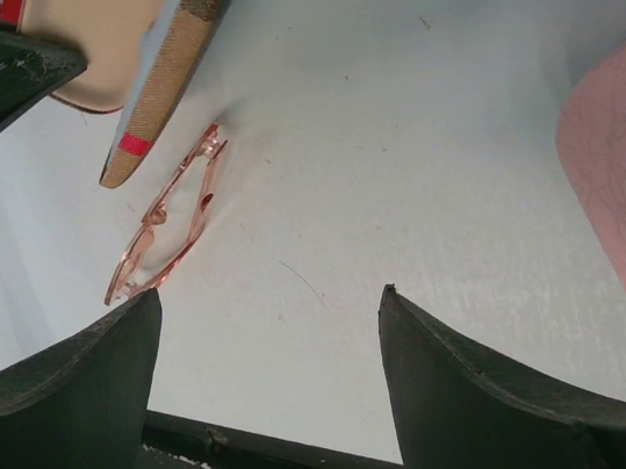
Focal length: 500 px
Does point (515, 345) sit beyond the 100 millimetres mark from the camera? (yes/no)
Yes.
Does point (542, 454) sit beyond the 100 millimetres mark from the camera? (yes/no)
No.
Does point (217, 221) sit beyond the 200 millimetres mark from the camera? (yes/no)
Yes.
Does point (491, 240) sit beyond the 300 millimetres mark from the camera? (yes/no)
No.
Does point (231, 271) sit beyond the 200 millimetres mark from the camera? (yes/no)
Yes.
